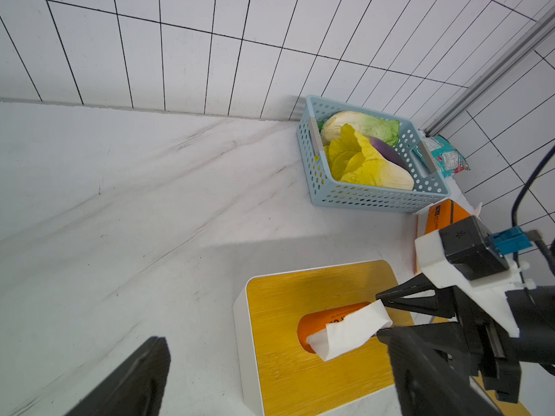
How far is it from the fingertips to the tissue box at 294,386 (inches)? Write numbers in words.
seven inches

